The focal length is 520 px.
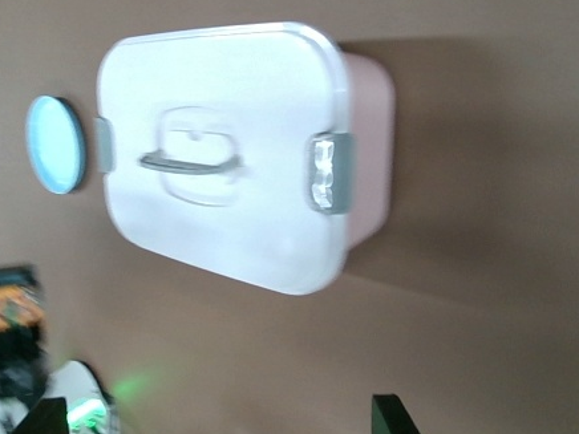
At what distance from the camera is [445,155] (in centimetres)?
51.6

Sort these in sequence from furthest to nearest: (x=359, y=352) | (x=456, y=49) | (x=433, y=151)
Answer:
(x=359, y=352) > (x=433, y=151) > (x=456, y=49)

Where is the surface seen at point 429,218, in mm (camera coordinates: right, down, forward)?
(143, 1, 540)

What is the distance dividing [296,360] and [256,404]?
12.5 centimetres

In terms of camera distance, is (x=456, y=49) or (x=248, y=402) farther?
(x=248, y=402)

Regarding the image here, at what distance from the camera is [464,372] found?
552mm

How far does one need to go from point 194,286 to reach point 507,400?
1.524 ft

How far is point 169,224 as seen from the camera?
0.564 metres

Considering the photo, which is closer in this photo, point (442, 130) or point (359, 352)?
point (442, 130)

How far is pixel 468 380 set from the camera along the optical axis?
0.551 meters

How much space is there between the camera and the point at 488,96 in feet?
1.578

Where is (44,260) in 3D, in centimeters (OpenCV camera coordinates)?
(-55.1, 9.9, 111.7)

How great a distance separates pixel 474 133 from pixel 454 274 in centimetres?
14.3

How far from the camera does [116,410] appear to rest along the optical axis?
3.433 ft

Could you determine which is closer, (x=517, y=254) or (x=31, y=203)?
(x=517, y=254)

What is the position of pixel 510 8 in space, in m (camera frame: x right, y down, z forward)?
(0.190, -0.180, 0.455)

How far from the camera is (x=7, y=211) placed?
118.8 cm

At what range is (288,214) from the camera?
452mm

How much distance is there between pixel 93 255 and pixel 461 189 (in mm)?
727

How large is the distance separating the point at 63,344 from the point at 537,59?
43.12 inches

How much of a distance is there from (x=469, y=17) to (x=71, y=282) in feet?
2.982

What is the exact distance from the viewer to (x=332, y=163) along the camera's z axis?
41.2 cm

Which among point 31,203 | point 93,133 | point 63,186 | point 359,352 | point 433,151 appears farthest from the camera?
point 31,203
